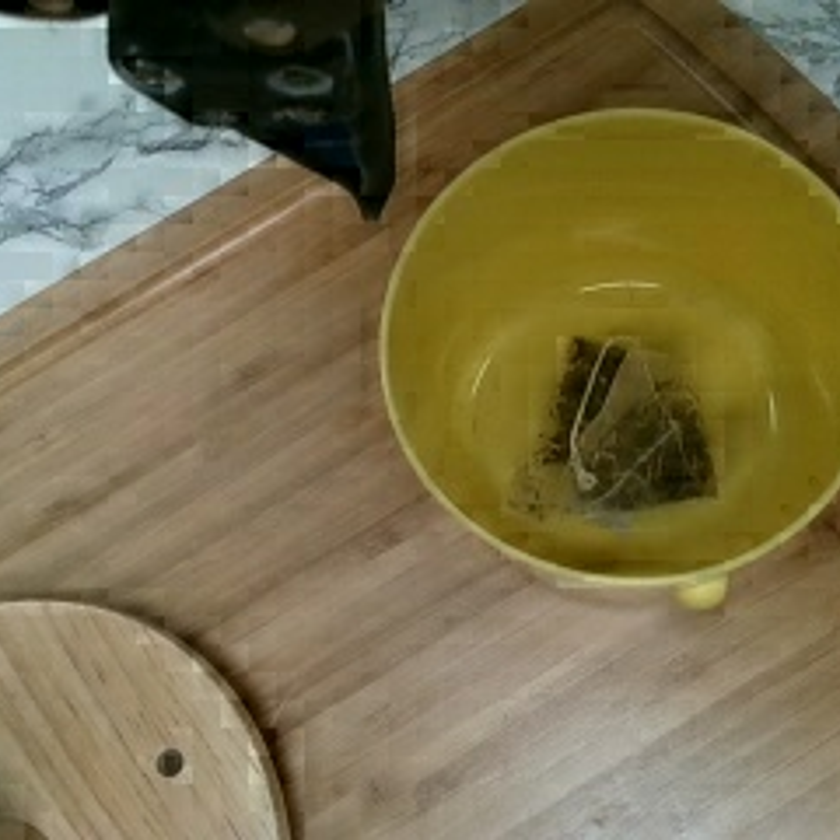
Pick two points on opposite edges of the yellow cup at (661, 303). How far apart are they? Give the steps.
Physical size ~ 12.0 cm
Edges: (524, 562), (751, 136)
Size in the image = sqrt((751 - 524)**2 + (562 - 136)**2) = 483 px
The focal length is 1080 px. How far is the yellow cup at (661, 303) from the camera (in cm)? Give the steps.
Distance from the camera = focal length * physical size / size in the image = 1080 * 12.0 / 483 = 26.8 cm
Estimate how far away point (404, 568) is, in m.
0.30
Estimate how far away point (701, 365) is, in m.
0.30
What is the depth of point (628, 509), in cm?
28.6
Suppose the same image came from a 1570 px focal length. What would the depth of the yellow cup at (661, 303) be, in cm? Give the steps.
Distance from the camera = focal length * physical size / size in the image = 1570 * 12.0 / 483 = 39.0 cm
